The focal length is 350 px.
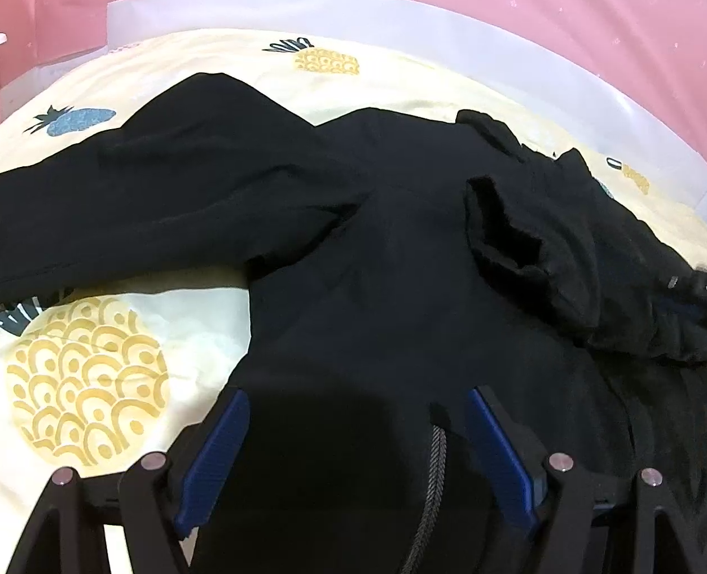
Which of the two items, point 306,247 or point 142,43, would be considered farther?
point 142,43

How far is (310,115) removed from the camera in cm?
38.9

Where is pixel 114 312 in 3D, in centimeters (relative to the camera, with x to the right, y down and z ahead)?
(-14.4, 1.4, 17.5)

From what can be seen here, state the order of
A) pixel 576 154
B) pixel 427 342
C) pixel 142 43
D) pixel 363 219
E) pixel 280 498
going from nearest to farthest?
1. pixel 280 498
2. pixel 427 342
3. pixel 363 219
4. pixel 576 154
5. pixel 142 43

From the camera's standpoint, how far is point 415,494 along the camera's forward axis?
13.6 cm

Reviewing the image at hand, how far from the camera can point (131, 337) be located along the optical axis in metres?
0.169

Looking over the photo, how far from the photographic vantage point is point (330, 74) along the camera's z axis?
19.11 inches

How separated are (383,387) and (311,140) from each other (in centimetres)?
16.6

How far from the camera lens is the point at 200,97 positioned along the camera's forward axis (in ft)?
0.728

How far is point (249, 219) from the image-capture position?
0.191 m

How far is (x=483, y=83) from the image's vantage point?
59.6 cm

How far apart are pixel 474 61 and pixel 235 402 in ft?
2.408

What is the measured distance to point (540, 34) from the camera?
0.485 meters

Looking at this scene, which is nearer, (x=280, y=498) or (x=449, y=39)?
(x=280, y=498)

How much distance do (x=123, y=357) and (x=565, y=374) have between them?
0.262 m

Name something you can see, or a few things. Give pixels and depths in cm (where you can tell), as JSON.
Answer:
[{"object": "grey drawstring", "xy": [432, 491]}, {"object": "large black jacket", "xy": [389, 277], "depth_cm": 20.1}, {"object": "pineapple-print bed sheet", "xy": [78, 361], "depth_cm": 14.9}]

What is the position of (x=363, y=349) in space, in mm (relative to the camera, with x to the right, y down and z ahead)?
(5, 30, 168)

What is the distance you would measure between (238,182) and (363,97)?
13.10 inches
